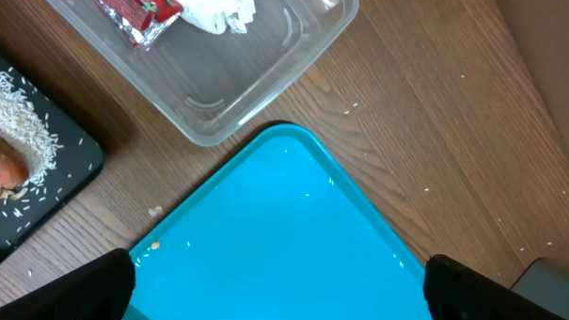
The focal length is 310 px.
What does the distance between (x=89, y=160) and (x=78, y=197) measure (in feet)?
0.150

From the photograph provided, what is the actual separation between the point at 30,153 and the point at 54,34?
116 mm

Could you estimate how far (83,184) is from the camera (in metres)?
0.306

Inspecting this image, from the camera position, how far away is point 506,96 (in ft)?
1.421

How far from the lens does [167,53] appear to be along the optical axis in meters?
0.311

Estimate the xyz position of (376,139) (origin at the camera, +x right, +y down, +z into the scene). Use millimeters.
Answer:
(118, -26, 392)

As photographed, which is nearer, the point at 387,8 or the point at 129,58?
the point at 129,58

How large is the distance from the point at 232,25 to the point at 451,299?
0.283 meters

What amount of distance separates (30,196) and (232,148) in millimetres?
202

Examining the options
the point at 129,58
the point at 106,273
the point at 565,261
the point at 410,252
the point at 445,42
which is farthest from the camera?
the point at 565,261

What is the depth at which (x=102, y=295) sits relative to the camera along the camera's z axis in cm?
7.9

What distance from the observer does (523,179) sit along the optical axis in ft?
1.526

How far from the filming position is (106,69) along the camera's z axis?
0.989 ft

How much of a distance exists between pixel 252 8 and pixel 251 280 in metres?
0.305

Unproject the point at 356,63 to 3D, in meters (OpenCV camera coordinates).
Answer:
(0.088, -0.117, 0.369)

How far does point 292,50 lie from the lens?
1.125 ft

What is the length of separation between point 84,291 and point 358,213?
35.9 cm

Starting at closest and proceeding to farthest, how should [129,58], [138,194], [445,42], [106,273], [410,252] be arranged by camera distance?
1. [106,273]
2. [129,58]
3. [138,194]
4. [445,42]
5. [410,252]

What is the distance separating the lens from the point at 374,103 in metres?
0.383

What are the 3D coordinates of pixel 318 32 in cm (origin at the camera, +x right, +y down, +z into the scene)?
(3.8, -14.4, 34.4)

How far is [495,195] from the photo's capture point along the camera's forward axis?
1.498 ft

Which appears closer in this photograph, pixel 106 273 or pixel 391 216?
pixel 106 273

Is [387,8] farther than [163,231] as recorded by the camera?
Yes
